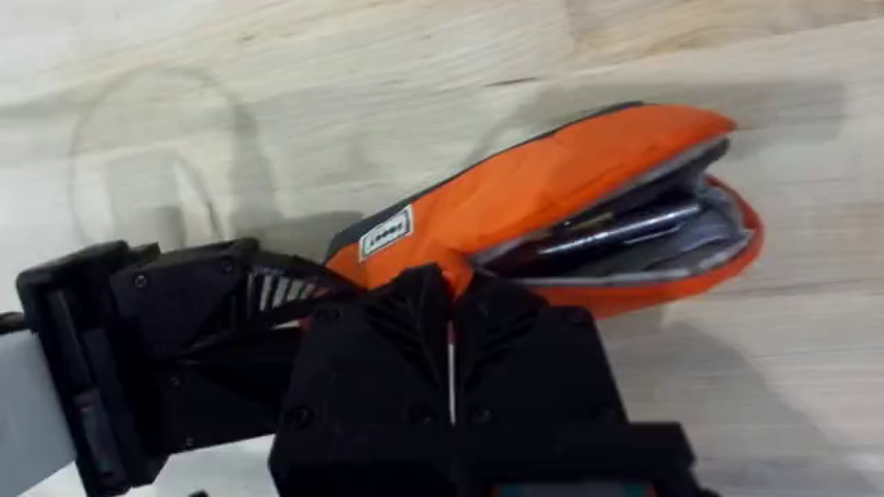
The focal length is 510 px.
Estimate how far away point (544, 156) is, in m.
0.221
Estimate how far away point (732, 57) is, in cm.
26.4
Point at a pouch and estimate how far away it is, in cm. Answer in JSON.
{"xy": [609, 170], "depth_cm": 21.1}
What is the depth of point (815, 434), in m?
0.279
